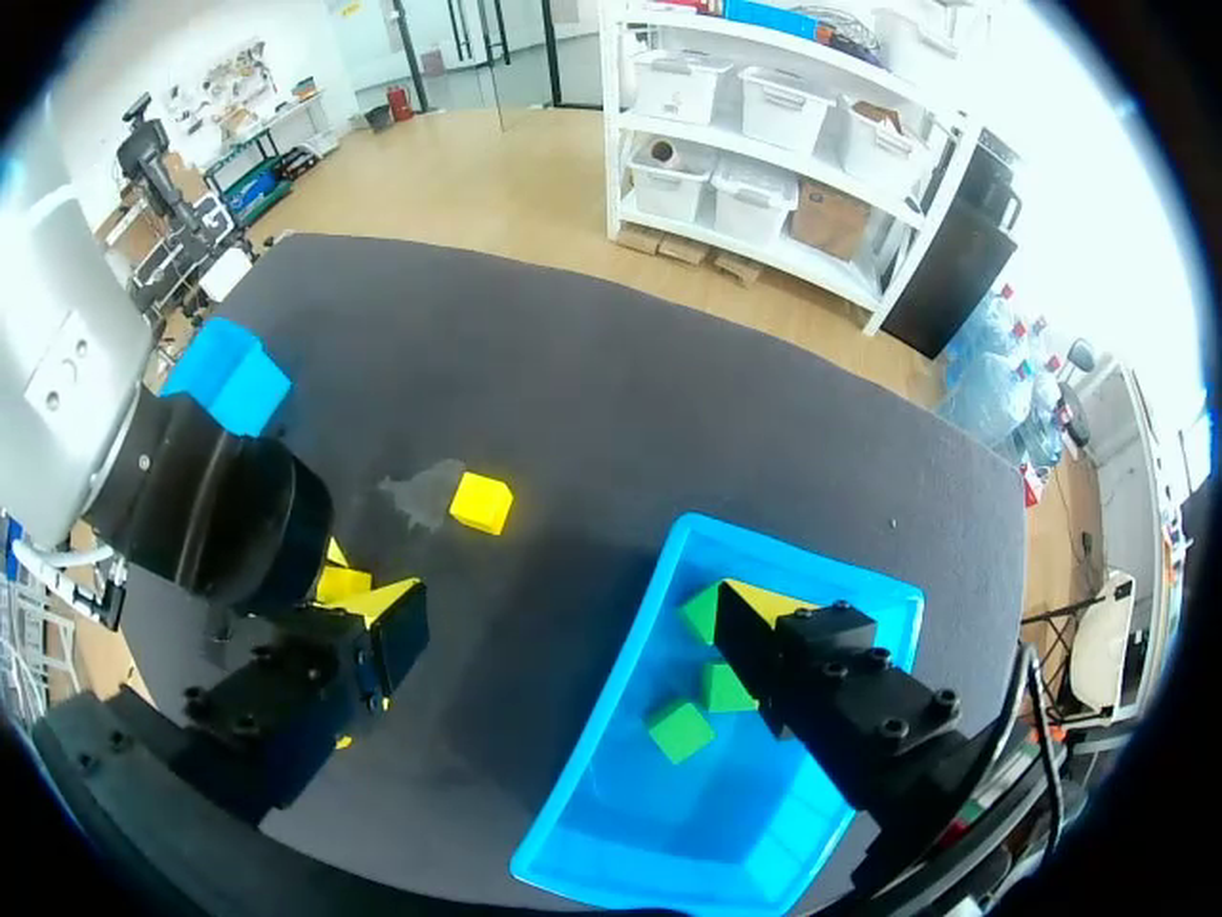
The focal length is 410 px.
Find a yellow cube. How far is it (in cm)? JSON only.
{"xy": [482, 505], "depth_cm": 25.1}
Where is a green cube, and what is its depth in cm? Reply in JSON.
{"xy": [680, 730], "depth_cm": 17.9}
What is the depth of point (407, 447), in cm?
30.6
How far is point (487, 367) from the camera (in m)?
0.335
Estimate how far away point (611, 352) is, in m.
0.335
